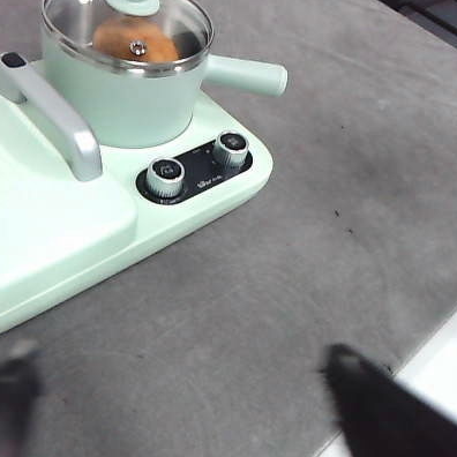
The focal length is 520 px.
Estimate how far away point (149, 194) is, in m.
0.461
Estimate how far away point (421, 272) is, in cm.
54.9
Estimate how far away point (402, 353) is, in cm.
47.8
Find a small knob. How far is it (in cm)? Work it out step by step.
Position in the image: (166, 172)
Edges: (145, 178), (184, 178)
Size in the image = 184 - 145 = 39 px
Physical size ≈ 3.3 cm
Depth = focal length · physical size / size in the image = 520 · 3.3 / 39 = 44.0 cm
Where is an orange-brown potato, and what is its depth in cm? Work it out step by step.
Position in the image: (114, 34)
Edges: (95, 32), (174, 45)
Size in the image = √((174 - 95)² + (45 - 32)²) = 80 px
Physical size ≈ 7.2 cm
Depth = focal length · physical size / size in the image = 520 · 7.2 / 80 = 46.8 cm
